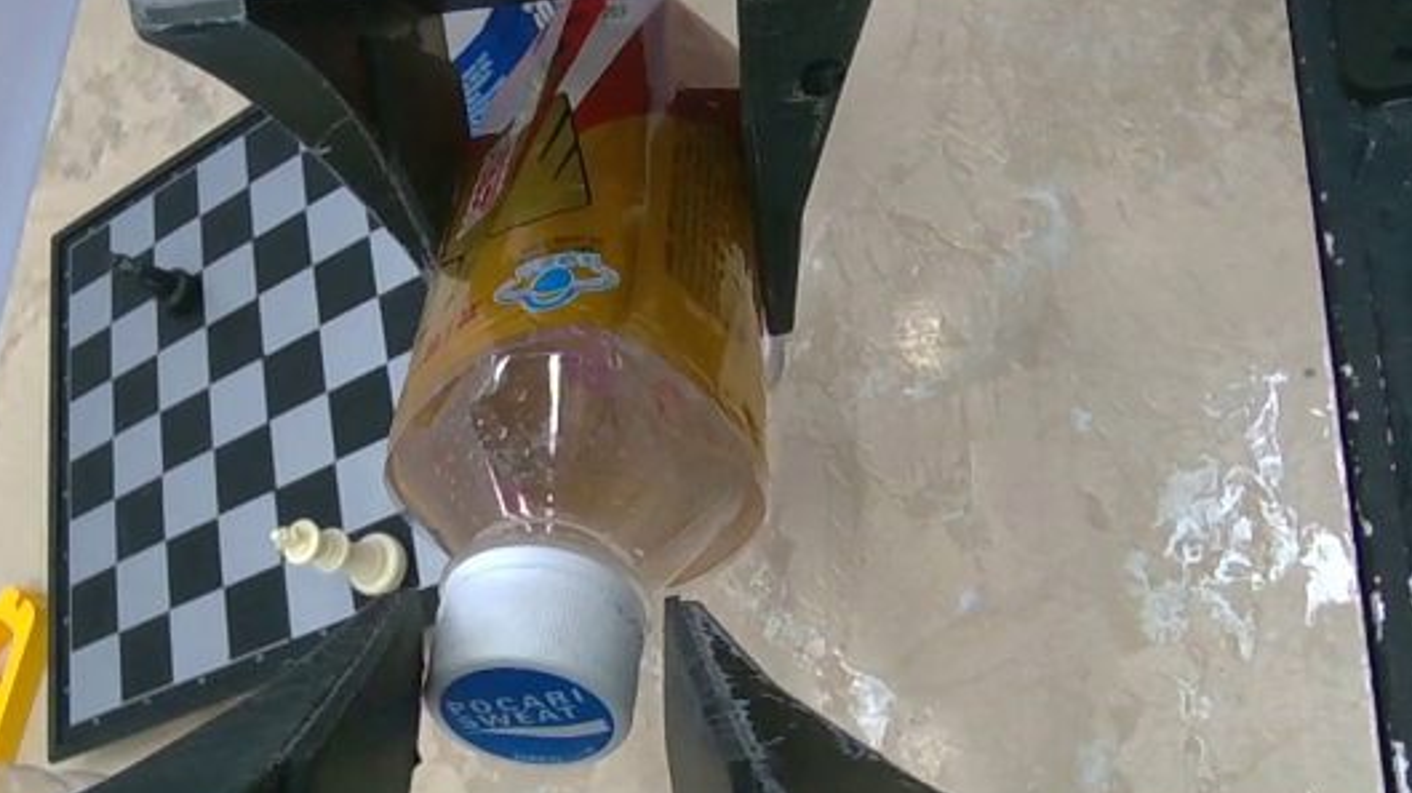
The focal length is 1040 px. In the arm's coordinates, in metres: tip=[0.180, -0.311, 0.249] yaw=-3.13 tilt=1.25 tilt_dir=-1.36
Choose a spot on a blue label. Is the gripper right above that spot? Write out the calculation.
Blue label: pixel (516, 714)
Going straight down, the gripper lands at: (538, 620)
Error right in the image: about -0.002 m
Error up in the image: about -0.013 m
Image right, in the arm's axes = (cos(yaw), sin(yaw)) = (cos(-3.13), sin(-3.13)) = (-1.000, -0.012)
Image up, in the arm's axes = (-sin(yaw), cos(yaw)) = (0.012, -1.000)
Move = error right * image right + error up * image up = -0.002 * (-1.000, -0.012) + (-0.013) * (0.012, -1.000) = (0.002, 0.013) m
Target = tip + move = (0.180, -0.311) + (0.002, 0.013) = (0.182, -0.298) m
Length of the move = sqrt(0.002^2 + 0.013^2) = 0.013 m
Lined up (within 0.02 m)? 0.013 < 0.02, so yes
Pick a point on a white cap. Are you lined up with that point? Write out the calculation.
White cap: pixel (540, 626)
Going straight down, the gripper lands at: (538, 620)
Error right in the image: about 0.005 m
Error up in the image: about -0.003 m
Image right, in the arm's axes = (cos(yaw), sin(yaw)) = (cos(-3.13), sin(-3.13)) = (-1.000, -0.012)
Image up, in the arm's axes = (-sin(yaw), cos(yaw)) = (0.012, -1.000)
Move = error right * image right + error up * image up = 0.005 * (-1.000, -0.012) + (-0.003) * (0.012, -1.000) = (-0.005, 0.003) m
Target = tip + move = (0.180, -0.311) + (-0.005, 0.003) = (0.175, -0.308) m
Length of the move = sqrt((-0.005)^2 + 0.003^2) = 0.006 m
Lined up (within 0.02 m)? 0.006 < 0.02, so yes
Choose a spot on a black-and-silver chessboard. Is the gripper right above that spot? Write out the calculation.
Black-and-silver chessboard: pixel (225, 420)
Going straight down, the gripper lands at: (538, 620)
Error right in the image: about -0.307 m
Error up in the image: about 0.160 m
Image right, in the arm's axes = (cos(yaw), sin(yaw)) = (cos(-3.13), sin(-3.13)) = (-1.000, -0.012)
Image up, in the arm's axes = (-sin(yaw), cos(yaw)) = (0.012, -1.000)
Move = error right * image right + error up * image up = -0.307 * (-1.000, -0.012) + 0.160 * (0.012, -1.000) = (0.309, -0.156) m
Target = tip + move = (0.180, -0.311) + (0.309, -0.156) = (0.489, -0.467) m
Length of the move = sqrt(0.309^2 + (-0.156)^2) = 0.346 m
Lined up (within 0.02 m)? 0.346 >= 0.02, so no
